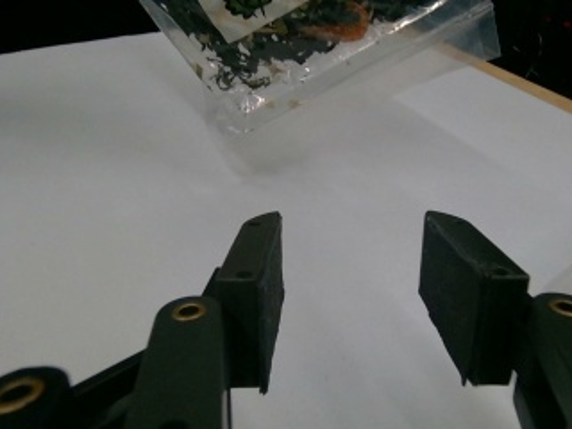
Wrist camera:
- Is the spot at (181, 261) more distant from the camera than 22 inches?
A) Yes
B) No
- B) No
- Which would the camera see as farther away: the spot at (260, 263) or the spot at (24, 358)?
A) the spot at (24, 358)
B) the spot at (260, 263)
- A) the spot at (24, 358)
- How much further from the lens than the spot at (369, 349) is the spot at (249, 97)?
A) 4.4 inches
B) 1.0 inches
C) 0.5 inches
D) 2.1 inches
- D) 2.1 inches
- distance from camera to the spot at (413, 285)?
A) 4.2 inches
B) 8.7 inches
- B) 8.7 inches
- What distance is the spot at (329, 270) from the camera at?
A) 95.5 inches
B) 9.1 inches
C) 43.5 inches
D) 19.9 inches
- B) 9.1 inches
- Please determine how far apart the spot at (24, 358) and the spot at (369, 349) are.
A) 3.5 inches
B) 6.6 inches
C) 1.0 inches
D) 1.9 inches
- B) 6.6 inches
